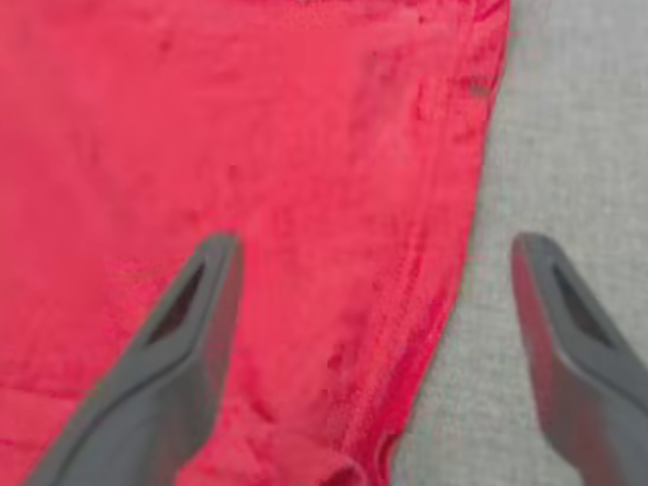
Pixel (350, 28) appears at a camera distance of 9.6 in.
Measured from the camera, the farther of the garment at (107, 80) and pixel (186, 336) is the garment at (107, 80).
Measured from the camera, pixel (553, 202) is 7.9 in away.
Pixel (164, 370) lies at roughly 3.3 in from the camera.
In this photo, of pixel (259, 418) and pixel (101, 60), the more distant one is pixel (101, 60).
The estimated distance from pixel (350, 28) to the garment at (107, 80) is 3.5 in.
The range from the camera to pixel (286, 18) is 9.8 in.
